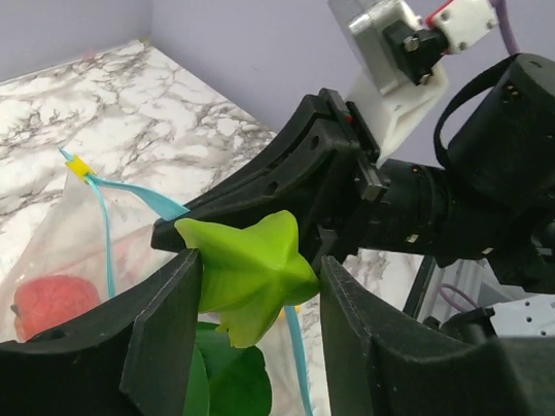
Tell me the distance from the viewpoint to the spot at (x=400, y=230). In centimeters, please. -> 22.7 cm
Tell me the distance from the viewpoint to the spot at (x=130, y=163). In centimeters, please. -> 61.6 cm
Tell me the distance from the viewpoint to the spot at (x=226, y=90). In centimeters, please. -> 84.9 cm
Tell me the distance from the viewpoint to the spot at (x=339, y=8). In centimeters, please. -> 17.5 cm
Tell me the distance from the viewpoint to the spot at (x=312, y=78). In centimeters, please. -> 74.7 cm
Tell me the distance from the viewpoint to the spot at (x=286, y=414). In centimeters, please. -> 45.8 cm
